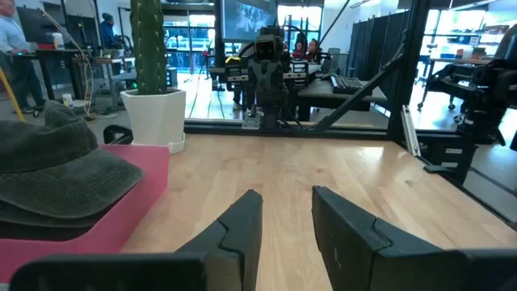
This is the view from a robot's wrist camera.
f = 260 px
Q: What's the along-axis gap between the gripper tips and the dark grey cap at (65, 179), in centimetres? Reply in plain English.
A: In the gripper's forward direction, the gap from the tips to the dark grey cap at (65, 179) measures 17 centimetres.
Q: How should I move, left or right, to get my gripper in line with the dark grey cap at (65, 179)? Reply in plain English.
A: The dark grey cap at (65, 179) lies to the gripper's left.
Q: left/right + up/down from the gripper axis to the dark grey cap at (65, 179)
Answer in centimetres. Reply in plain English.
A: The in-plane displacement from the gripper axis to the dark grey cap at (65, 179) amounts to 23 centimetres left and 8 centimetres down.
